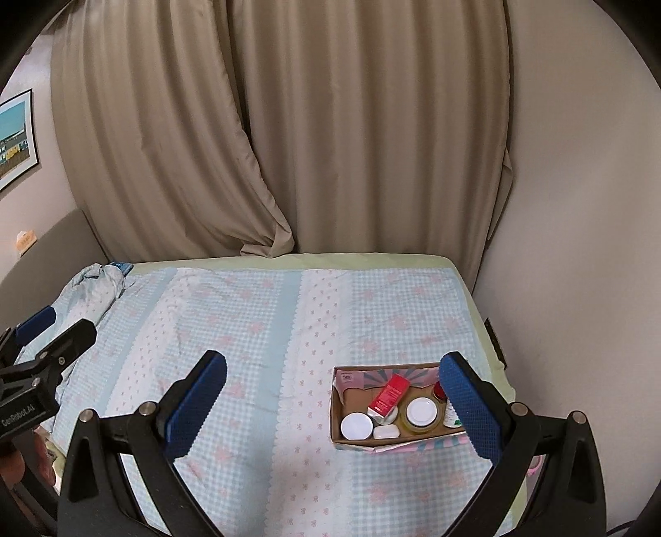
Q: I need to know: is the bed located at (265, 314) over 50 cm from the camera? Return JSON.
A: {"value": true}
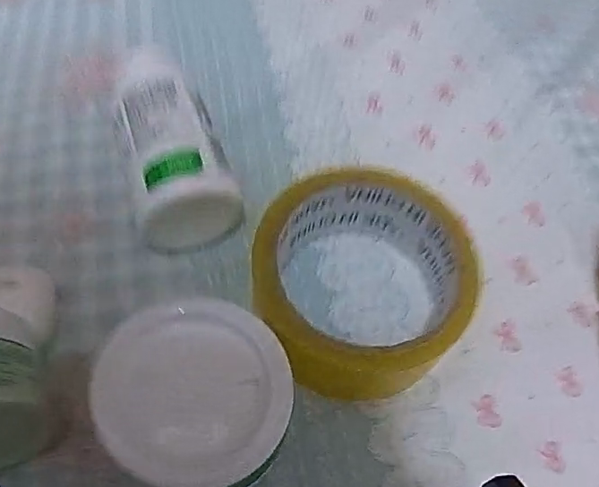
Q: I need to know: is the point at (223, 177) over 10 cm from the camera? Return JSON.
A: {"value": true}
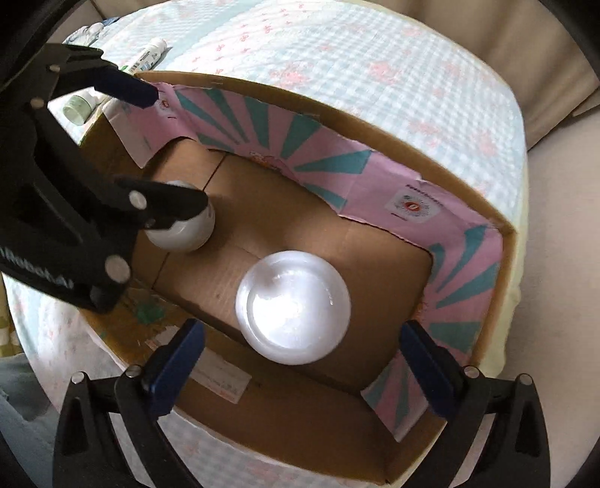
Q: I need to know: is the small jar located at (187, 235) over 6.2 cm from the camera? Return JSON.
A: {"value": true}
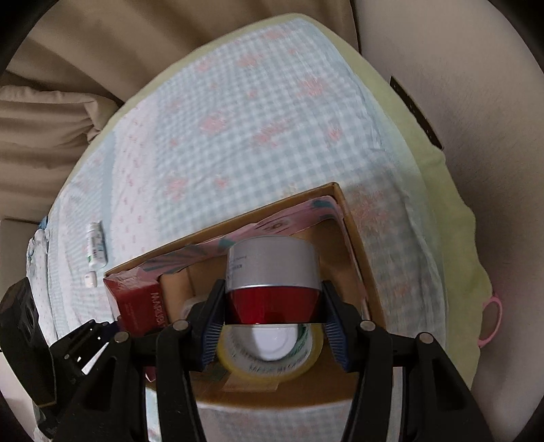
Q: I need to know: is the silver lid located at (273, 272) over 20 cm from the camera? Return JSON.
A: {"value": false}
